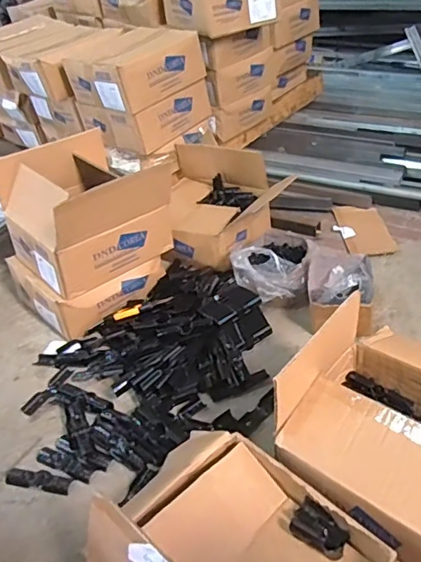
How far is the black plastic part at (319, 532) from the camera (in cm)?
77.3
